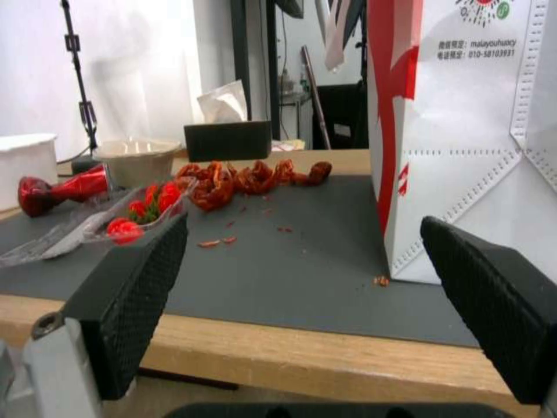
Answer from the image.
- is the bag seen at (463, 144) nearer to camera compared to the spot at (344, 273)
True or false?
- true
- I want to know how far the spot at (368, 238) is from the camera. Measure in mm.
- 361 mm
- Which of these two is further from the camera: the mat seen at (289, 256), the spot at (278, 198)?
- the spot at (278, 198)
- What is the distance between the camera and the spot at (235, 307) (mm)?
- 268 mm
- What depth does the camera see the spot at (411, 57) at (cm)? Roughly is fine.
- 23 cm
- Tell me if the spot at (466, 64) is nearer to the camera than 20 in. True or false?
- true
